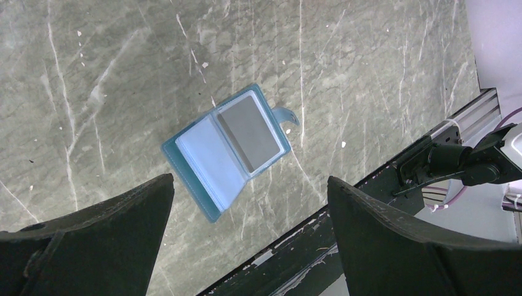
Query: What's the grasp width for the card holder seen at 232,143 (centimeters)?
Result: roughly 10.2 cm
